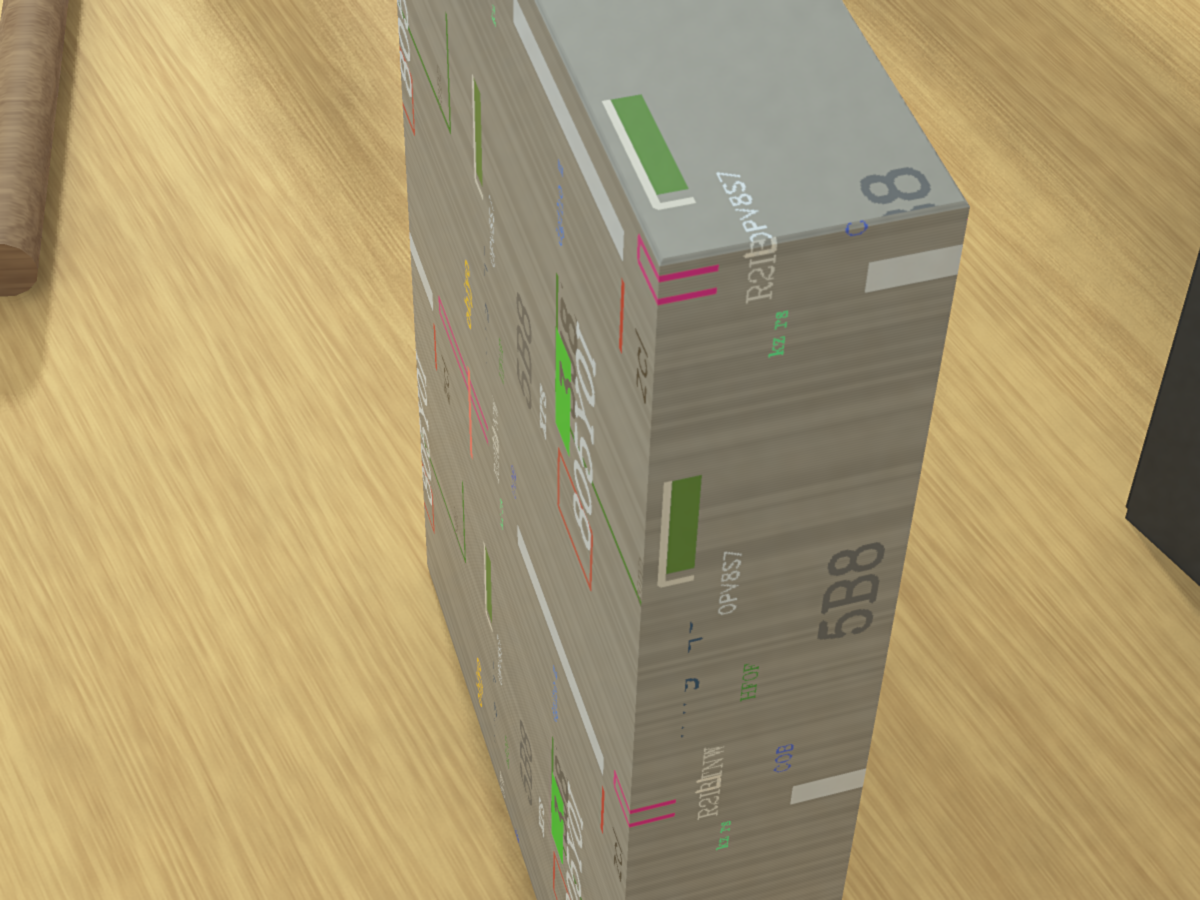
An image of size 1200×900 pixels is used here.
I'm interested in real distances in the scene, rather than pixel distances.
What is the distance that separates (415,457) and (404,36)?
217 millimetres

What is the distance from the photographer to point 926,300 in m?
0.393

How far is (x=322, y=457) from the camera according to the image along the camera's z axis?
0.748m

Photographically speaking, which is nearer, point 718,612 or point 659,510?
point 659,510

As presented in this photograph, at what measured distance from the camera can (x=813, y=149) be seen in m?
0.387

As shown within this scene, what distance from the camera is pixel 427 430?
656 millimetres

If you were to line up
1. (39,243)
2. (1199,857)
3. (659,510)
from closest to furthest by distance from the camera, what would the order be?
(659,510) < (1199,857) < (39,243)

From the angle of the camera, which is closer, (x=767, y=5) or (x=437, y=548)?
(x=767, y=5)

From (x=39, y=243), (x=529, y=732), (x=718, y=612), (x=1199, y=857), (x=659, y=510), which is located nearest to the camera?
(x=659, y=510)

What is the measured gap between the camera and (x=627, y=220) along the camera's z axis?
382mm

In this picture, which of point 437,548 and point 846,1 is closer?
point 437,548

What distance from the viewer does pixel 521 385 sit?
503 mm

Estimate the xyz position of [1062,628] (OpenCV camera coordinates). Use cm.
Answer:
(14.3, 5.5, 70.6)

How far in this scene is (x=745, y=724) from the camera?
47.1 centimetres

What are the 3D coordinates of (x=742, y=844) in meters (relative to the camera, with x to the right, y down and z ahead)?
(0.032, 0.087, 0.505)

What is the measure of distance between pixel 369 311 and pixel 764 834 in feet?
1.117

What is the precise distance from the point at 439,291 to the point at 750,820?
0.547 feet

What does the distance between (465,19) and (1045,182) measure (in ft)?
1.371

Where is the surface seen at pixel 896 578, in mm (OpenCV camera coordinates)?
(58, 25, 449)

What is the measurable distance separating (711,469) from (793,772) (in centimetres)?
10.7

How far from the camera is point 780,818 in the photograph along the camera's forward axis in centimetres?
50.2

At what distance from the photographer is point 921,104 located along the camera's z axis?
2.887ft

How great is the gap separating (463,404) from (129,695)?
0.166m
